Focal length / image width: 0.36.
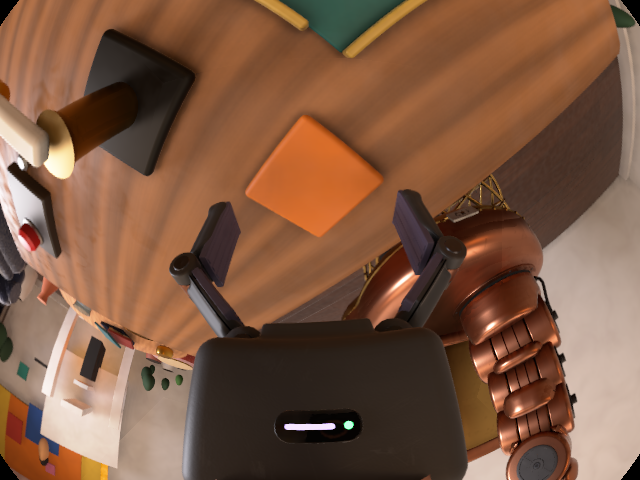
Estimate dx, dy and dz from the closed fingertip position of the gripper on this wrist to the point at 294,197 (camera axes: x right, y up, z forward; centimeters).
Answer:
(-1.5, 1.3, 3.1)

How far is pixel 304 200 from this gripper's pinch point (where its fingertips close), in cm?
3.6

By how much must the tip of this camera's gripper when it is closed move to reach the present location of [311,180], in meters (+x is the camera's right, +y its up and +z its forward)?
(-0.003, 0.023, 0.021)

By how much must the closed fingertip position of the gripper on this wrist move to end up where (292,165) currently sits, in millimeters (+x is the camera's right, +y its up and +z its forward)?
(-15, 32, 13)

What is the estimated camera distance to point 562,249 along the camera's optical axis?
137.7 centimetres

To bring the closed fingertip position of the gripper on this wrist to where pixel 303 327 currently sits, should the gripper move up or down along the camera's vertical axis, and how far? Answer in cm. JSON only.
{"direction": "down", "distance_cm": 4.2}

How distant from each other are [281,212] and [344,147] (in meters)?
0.07

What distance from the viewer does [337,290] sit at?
1.74 metres

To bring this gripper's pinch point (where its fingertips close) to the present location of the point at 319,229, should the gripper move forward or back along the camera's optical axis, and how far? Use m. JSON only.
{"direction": "forward", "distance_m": 0.054}

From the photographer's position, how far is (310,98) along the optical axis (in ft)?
0.41

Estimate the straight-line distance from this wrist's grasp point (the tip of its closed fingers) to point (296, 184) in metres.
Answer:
0.03

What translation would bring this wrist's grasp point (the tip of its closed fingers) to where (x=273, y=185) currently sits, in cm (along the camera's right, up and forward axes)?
(-3.0, 2.1, 2.3)

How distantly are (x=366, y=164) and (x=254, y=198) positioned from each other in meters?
0.08

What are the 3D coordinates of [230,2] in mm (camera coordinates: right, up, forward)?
(-51, 134, 74)

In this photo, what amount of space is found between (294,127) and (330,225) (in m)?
0.08

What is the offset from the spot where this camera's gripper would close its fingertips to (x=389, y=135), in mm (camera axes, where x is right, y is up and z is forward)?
(50, 53, 6)

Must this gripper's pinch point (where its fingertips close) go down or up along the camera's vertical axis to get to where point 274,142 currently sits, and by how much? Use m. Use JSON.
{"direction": "up", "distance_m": 0.047}

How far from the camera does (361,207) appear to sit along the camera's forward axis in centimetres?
18.4

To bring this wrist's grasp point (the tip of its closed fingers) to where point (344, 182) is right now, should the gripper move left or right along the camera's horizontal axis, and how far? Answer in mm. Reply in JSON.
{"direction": "right", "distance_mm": 20}

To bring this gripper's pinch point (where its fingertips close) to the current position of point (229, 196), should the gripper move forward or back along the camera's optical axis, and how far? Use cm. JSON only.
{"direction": "forward", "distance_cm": 3.6}
